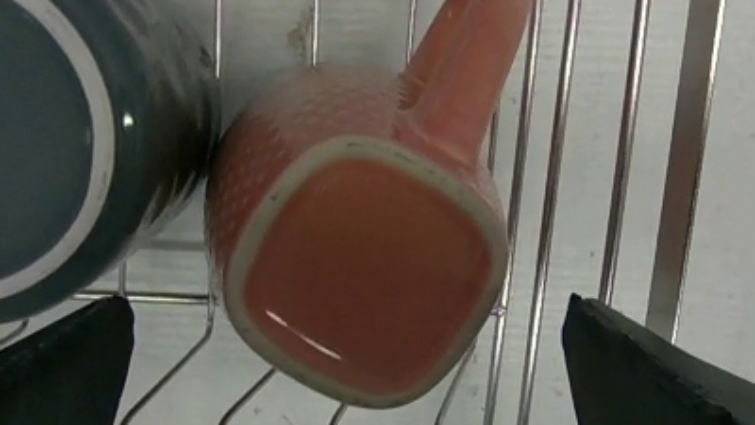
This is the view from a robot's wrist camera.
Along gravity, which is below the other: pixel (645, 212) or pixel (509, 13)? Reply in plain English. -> Of pixel (645, 212) and pixel (509, 13), pixel (645, 212) is lower.
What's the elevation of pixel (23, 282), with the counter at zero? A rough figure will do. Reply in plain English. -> Relative to the counter, the height of pixel (23, 282) is 117mm.
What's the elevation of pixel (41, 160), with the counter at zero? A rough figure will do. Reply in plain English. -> Pixel (41, 160) is 115mm above the counter.
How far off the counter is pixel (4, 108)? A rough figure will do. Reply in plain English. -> Measured up from the counter, pixel (4, 108) is at 114mm.
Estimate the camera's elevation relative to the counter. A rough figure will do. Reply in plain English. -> The lens's height over the counter is 266mm.
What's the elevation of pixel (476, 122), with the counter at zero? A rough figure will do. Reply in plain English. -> Measured up from the counter, pixel (476, 122) is at 117mm.
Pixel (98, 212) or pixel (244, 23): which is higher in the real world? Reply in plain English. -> Of pixel (98, 212) and pixel (244, 23), pixel (98, 212) is higher.
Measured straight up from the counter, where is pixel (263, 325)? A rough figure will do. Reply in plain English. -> Relative to the counter, the height of pixel (263, 325) is 133mm.
